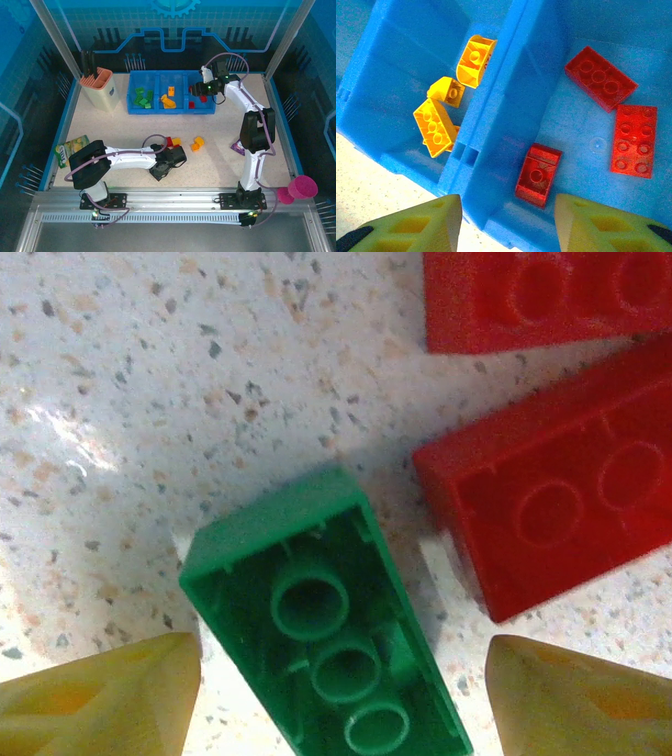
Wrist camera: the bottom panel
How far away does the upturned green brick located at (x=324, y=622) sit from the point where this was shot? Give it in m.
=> 0.075
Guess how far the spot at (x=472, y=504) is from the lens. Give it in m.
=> 0.072
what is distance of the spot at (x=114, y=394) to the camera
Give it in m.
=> 0.075
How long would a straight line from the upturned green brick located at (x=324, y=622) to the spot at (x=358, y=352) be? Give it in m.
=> 0.050
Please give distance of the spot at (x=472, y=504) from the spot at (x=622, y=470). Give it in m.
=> 0.028
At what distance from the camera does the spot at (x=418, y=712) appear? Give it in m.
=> 0.095
